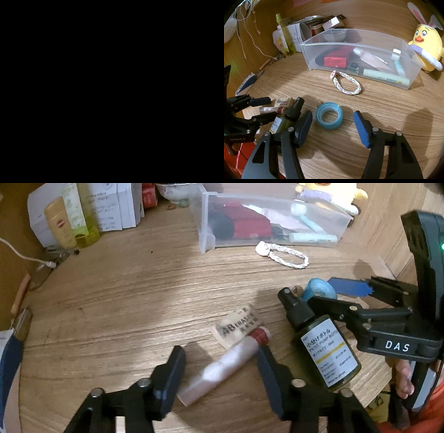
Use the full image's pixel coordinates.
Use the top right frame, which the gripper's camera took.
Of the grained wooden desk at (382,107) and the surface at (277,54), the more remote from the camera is the surface at (277,54).
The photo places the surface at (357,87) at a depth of 15.2 centimeters.
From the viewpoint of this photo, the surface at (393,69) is 12.3 centimeters away.
